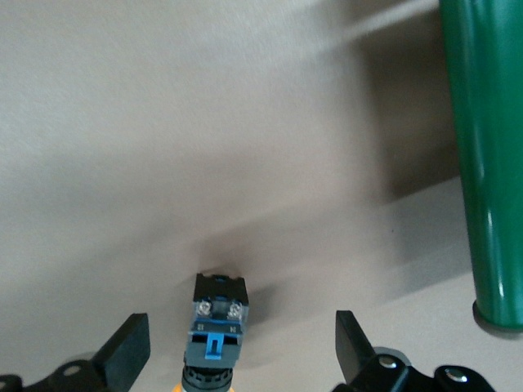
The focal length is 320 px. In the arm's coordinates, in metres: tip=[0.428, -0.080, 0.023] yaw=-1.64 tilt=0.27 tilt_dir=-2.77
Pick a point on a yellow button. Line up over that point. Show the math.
Yellow button: at (215, 335)
Where the gripper would land: (243, 314)
Gap right in the picture ≈ -0.015 m
Gap up in the picture ≈ -0.008 m
Picture right, in the arm's axes = (cos(yaw), sin(yaw)) = (cos(-1.64), sin(-1.64)) = (-0.069, -0.998)
Picture up, in the arm's axes = (-sin(yaw), cos(yaw)) = (0.998, -0.069)
Move = gap right · picture right + gap up · picture up = -0.015 · (-0.069, -0.998) + (-0.008) · (0.998, -0.069) = (-0.007, 0.016) m
Goal = tip + move = (0.428, -0.080) + (-0.007, 0.016) = (0.421, -0.064) m
Distance to move = √((-0.007)² + 0.016²) = 0.017 m
Lined up to begin with (within 0.02 m)? 0.017 < 0.02, so yes
